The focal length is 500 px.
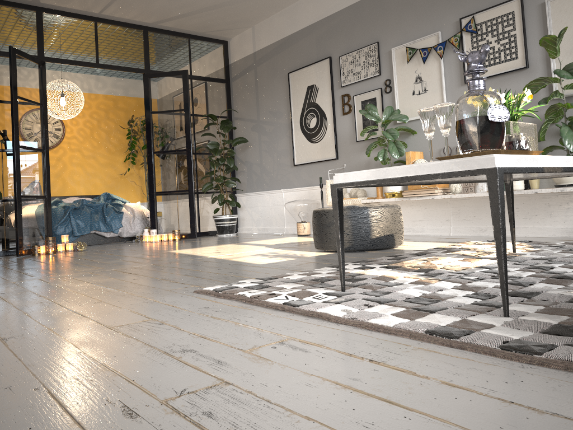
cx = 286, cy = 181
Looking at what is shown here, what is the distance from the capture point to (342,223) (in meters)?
2.05

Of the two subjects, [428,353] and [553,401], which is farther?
[428,353]

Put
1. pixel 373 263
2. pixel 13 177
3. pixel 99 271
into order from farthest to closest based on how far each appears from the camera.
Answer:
1. pixel 13 177
2. pixel 99 271
3. pixel 373 263

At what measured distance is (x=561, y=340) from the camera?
1231 mm

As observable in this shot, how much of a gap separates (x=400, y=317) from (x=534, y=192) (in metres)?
2.73

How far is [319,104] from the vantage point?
19.9ft

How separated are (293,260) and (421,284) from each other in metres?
1.45

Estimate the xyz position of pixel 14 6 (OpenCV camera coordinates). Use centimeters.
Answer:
(-324, -208, 590)

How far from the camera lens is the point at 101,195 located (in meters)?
7.36

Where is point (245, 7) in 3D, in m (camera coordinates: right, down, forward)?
(-0.53, -2.28, 6.49)

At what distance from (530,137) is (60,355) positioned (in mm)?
1987

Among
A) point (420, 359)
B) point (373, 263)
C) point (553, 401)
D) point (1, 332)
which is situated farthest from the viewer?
point (373, 263)

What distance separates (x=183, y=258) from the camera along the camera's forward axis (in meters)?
4.03

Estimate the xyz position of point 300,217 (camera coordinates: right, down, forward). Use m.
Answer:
(0.17, 0.43, 5.90)

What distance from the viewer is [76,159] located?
877 centimetres

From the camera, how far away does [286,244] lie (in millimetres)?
4890

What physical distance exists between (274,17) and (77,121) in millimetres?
4266

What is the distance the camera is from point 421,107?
4921 millimetres

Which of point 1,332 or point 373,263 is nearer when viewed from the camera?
point 1,332

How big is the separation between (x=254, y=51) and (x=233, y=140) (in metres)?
1.36

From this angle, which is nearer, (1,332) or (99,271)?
(1,332)

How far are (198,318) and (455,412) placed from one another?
3.63 ft

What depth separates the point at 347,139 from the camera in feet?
18.9
